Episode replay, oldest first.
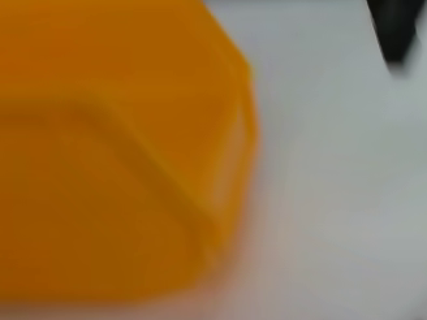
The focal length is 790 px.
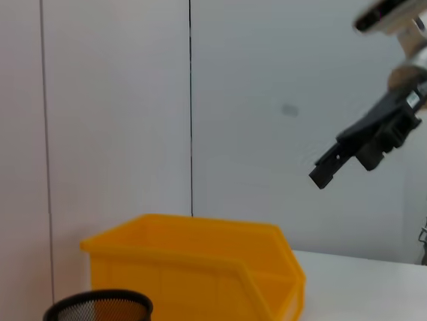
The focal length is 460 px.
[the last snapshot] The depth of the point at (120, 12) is 67.5 cm.
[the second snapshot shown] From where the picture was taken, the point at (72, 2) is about 57.8 cm away.
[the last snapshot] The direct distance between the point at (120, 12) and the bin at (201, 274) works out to 42.0 cm.
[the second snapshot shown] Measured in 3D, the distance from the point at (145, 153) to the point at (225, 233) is 25.0 cm.
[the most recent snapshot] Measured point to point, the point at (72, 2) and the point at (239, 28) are 36.9 cm apart.
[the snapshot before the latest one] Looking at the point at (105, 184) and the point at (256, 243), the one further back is the point at (256, 243).
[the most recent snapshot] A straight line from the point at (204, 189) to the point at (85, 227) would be 34.4 cm long.
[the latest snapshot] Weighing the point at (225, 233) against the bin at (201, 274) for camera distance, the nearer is the bin at (201, 274).
